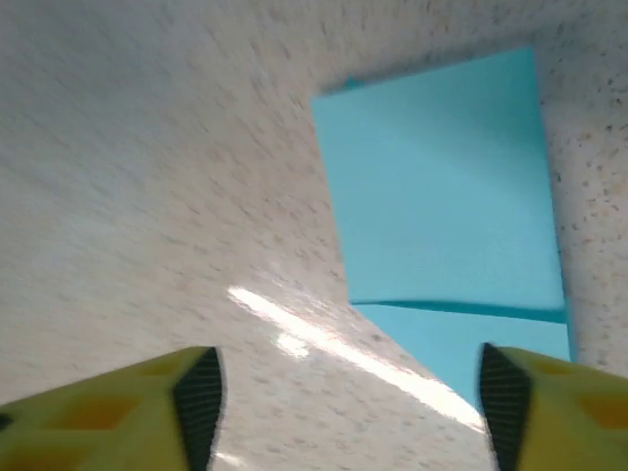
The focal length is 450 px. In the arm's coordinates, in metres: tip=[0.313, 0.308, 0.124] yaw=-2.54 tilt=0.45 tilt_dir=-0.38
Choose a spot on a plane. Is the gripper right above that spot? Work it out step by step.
Plane: pixel (440, 199)
Where the gripper would land: (416, 255)
Gap right in the image ≈ 0.011 m
Gap up in the image ≈ 0.026 m
Image right, in the arm's axes = (cos(yaw), sin(yaw)) = (cos(-2.54), sin(-2.54)) = (-0.824, -0.566)
Image up, in the arm's axes = (-sin(yaw), cos(yaw)) = (0.566, -0.824)
Move = gap right × image right + gap up × image up = 0.011 × (-0.824, -0.566) + 0.026 × (0.566, -0.824) = (0.006, -0.028) m
Goal = tip + move = (0.313, 0.308) + (0.006, -0.028) = (0.319, 0.280) m
Length of the move = √(0.006² + (-0.028)²) = 0.029 m
Lined up (within 0.02 m)? 0.029 ≥ 0.02, so no
